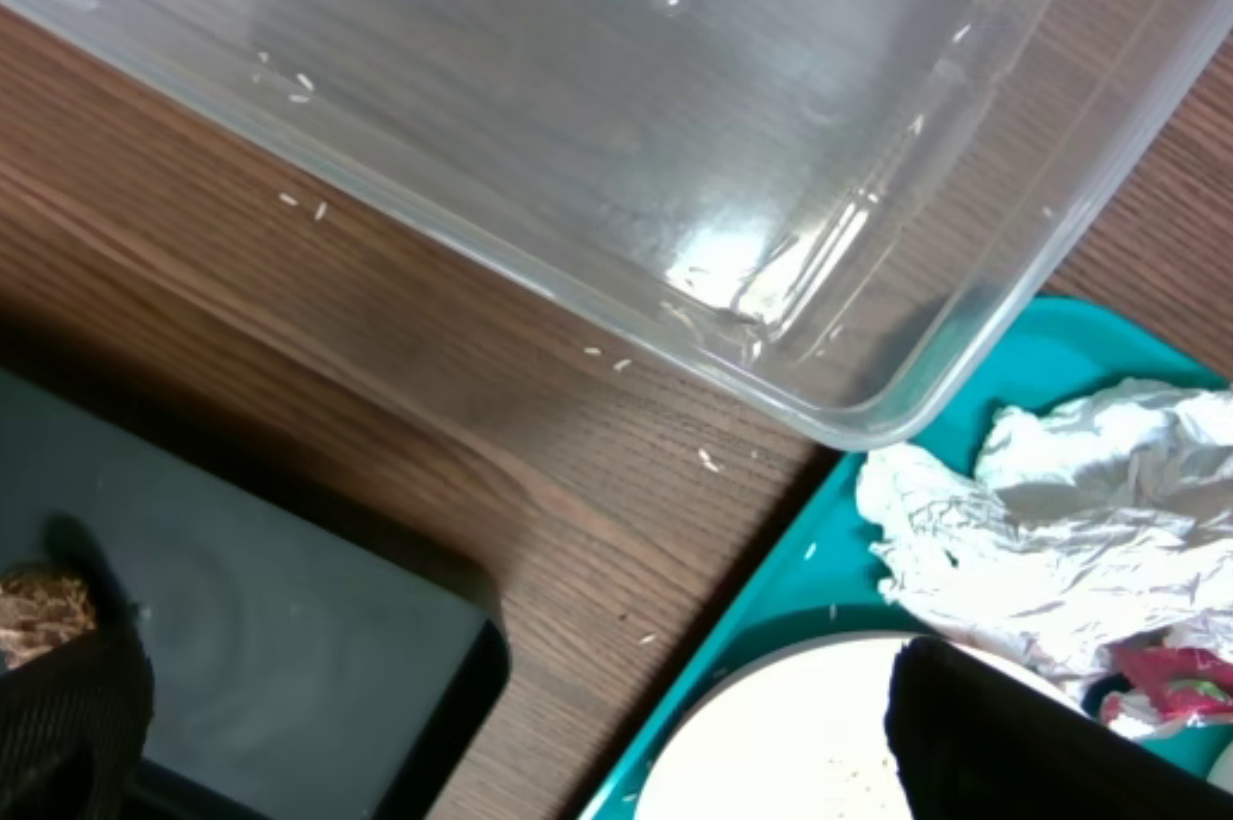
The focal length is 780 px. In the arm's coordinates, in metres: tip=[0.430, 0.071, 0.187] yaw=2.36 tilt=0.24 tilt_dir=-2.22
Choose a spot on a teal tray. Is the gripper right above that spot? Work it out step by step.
Teal tray: pixel (1074, 346)
Spot straight below the gripper: (537, 373)
Error right in the image ≈ 0.185 m
Error up in the image ≈ 0.015 m
Image right, in the arm's axes = (cos(yaw), sin(yaw)) = (cos(2.36), sin(2.36)) = (-0.710, 0.704)
Image up, in the arm's axes = (-sin(yaw), cos(yaw)) = (-0.704, -0.710)
Move = error right · image right + error up · image up = 0.185 · (-0.710, 0.704) + 0.015 · (-0.704, -0.710) = (-0.142, 0.120) m
New position = tip + move = (0.430, 0.071) + (-0.142, 0.120) = (0.288, 0.191) m
Distance to move = √((-0.142)² + 0.120²) = 0.186 m
Lined up (within 0.02 m)? 0.186 ≥ 0.02, so no
